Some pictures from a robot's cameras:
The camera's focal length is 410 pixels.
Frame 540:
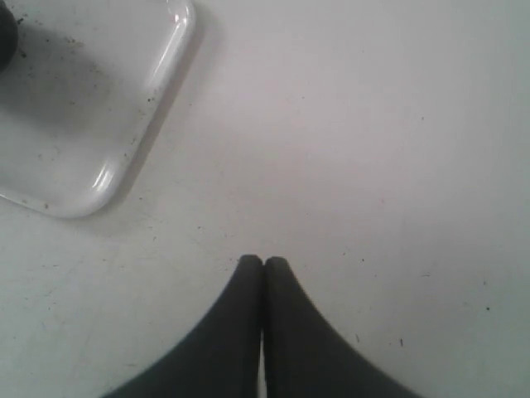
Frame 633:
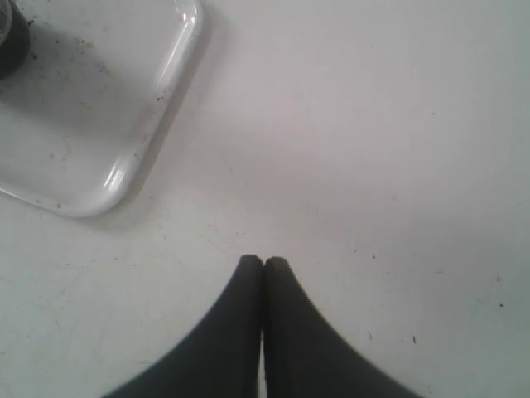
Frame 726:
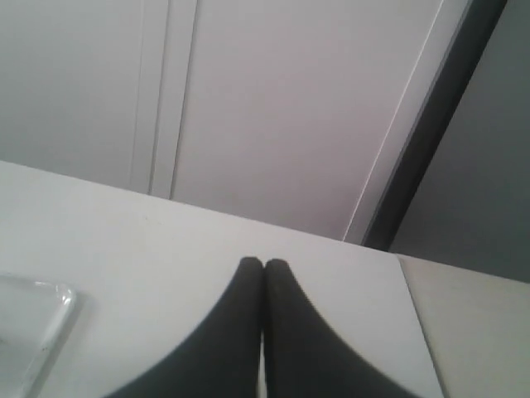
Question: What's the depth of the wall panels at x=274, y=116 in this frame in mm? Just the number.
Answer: 1102

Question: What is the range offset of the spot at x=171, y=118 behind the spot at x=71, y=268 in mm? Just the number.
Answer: 595

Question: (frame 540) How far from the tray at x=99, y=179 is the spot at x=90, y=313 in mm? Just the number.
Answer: 89

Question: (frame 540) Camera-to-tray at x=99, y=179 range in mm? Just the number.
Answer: 285

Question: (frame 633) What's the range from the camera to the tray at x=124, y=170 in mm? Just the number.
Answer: 289

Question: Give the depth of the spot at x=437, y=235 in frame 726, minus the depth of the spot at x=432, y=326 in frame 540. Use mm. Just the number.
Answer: 792

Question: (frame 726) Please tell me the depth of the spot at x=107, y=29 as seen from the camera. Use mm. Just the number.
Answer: 1046

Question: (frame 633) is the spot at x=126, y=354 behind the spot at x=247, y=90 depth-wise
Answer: No.

